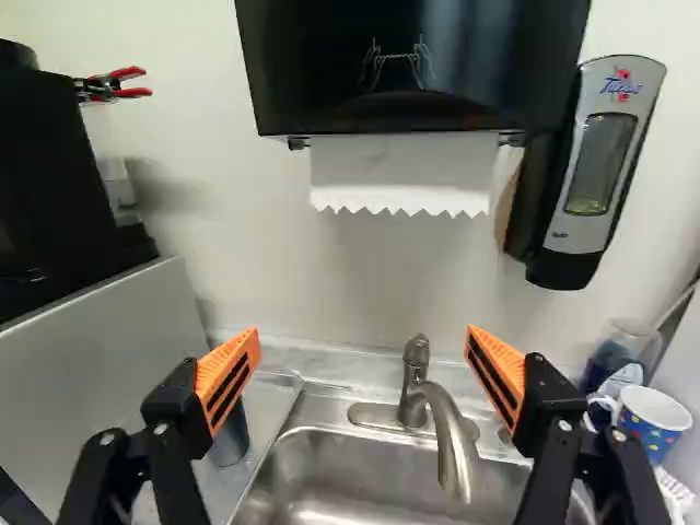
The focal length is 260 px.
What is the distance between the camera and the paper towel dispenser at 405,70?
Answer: 0.222 m
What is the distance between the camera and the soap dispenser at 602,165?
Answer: 0.321 m
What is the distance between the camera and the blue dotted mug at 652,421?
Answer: 0.369 m
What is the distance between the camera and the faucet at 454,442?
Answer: 0.295 m
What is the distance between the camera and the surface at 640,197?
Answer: 0.393 m
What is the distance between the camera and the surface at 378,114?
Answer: 0.242 m
